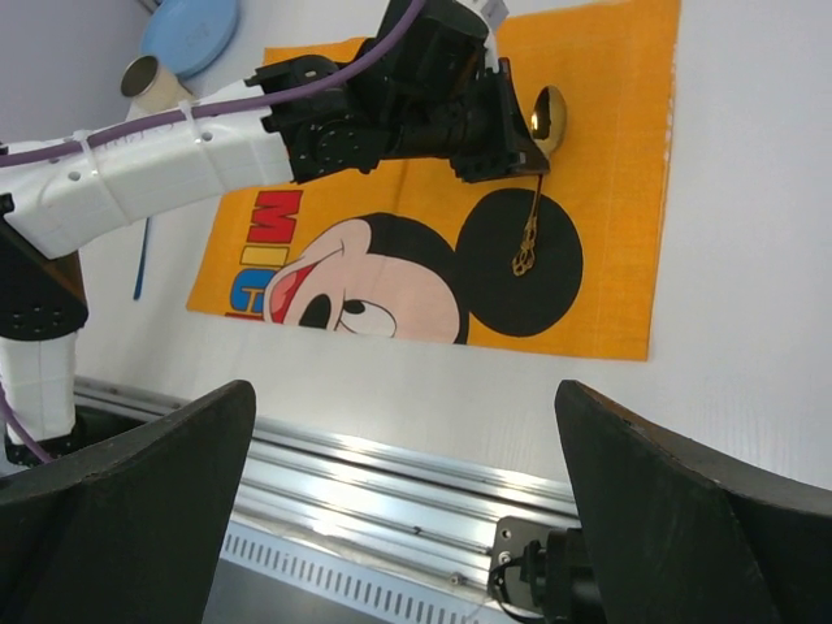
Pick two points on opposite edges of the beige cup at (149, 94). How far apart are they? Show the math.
Real size ≈ 7.1 cm
Edge pixels: (138, 107), (171, 71)
Apparent size = sqrt((171 - 138)^2 + (107 - 71)^2) = 49 px
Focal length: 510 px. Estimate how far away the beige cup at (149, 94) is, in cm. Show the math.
Depth = focal length * real size / apparent size = 510 * 7.1 / 49 = 73.9 cm
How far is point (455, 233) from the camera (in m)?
0.56
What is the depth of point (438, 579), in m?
0.47
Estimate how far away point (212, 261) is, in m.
0.69
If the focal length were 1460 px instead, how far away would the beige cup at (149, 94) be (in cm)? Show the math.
Depth = focal length * real size / apparent size = 1460 * 7.1 / 49 = 211.6 cm
